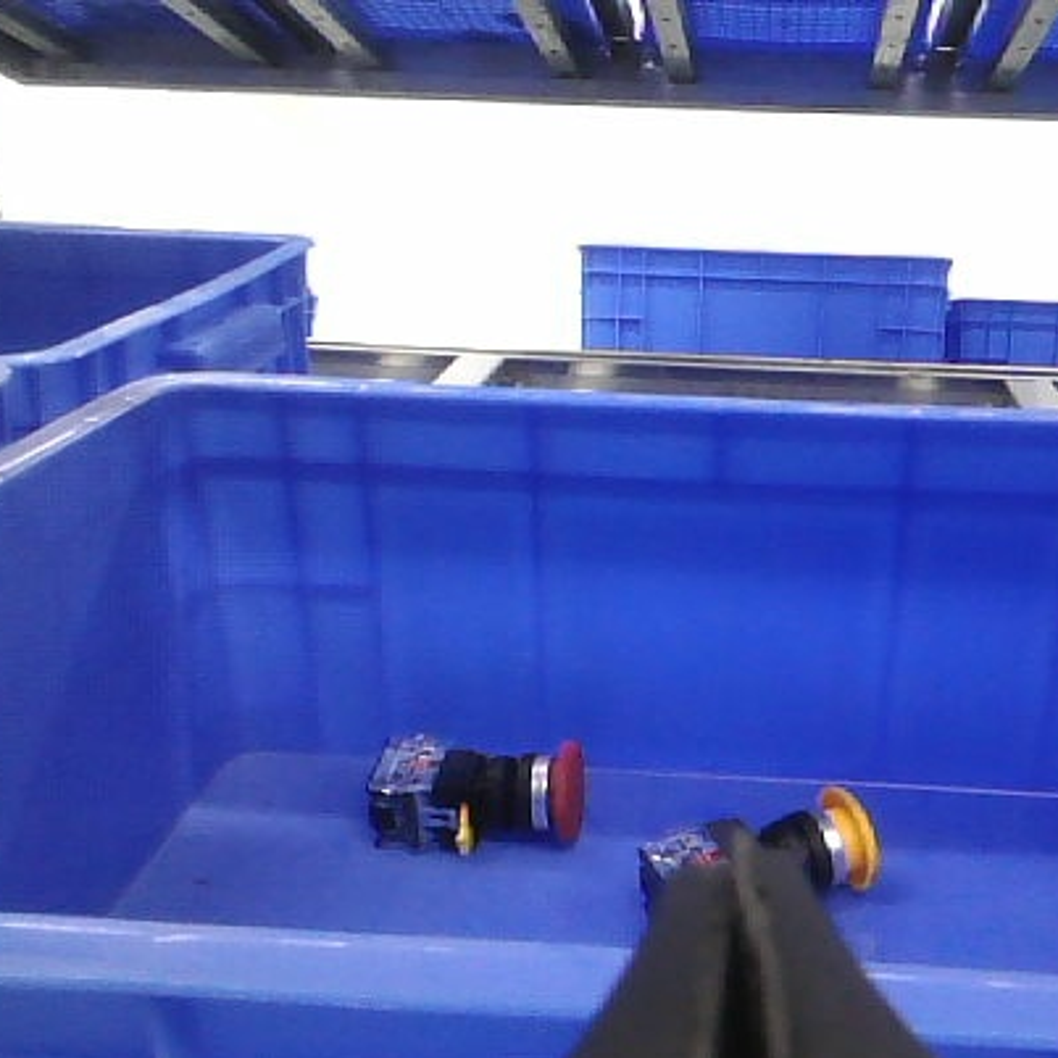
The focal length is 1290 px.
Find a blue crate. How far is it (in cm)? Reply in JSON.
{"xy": [651, 301], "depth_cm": 150.5}
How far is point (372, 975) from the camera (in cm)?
19.2
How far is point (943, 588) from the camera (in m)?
0.496
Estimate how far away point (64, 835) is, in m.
0.414
